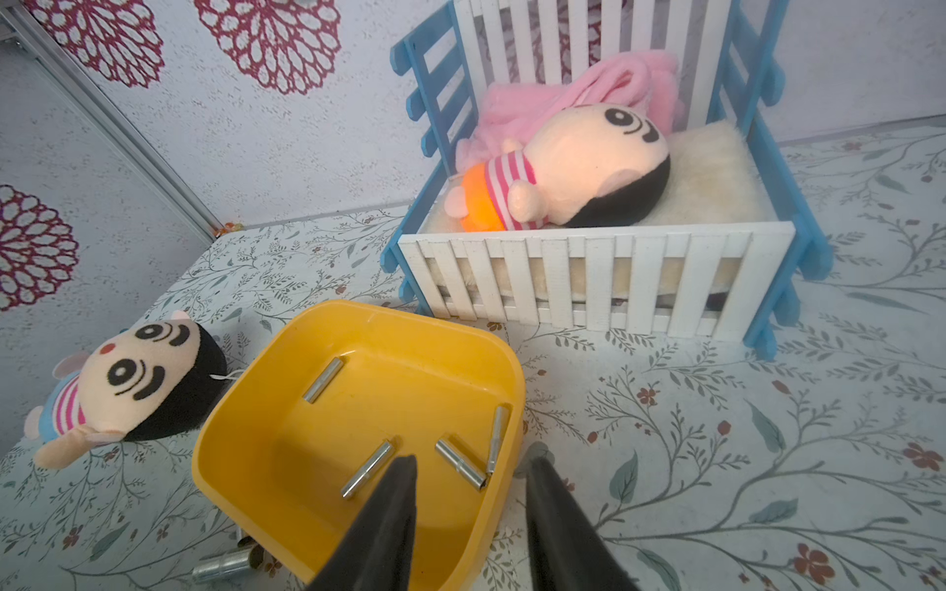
Operator: Sliding the toy crib at (773, 249) straight sideways out of the frame, which way is the longer trip, right or left?
Robot: Left.
Operator: Which half of the photo, right or left, would you crop off to get rid of the toy crib at (773, 249)?
Robot: Right.
